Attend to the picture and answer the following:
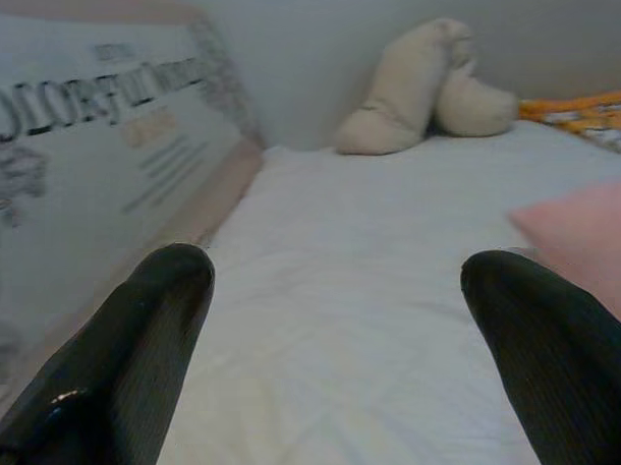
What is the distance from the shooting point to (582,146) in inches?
37.81

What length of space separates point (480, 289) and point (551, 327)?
0.081ft

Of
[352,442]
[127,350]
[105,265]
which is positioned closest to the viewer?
[127,350]

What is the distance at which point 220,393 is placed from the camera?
41.9cm

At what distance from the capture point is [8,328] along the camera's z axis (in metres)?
0.394

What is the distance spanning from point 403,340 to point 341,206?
42.7cm

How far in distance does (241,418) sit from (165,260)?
0.336m

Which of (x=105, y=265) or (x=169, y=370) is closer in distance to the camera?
(x=169, y=370)

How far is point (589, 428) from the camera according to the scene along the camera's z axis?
62mm

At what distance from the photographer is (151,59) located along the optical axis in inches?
32.54

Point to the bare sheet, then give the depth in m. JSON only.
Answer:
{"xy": [337, 293], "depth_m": 0.557}

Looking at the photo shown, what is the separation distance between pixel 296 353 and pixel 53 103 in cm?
43.8

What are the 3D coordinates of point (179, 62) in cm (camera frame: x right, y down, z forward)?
(-29.7, -38.6, 95.4)

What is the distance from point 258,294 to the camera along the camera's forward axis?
0.582 metres

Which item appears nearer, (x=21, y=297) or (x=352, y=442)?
(x=352, y=442)

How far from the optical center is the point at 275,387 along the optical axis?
41.5 cm

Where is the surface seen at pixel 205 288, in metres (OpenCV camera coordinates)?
(-0.025, 0.013, 0.100)

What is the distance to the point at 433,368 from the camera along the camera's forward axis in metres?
0.409
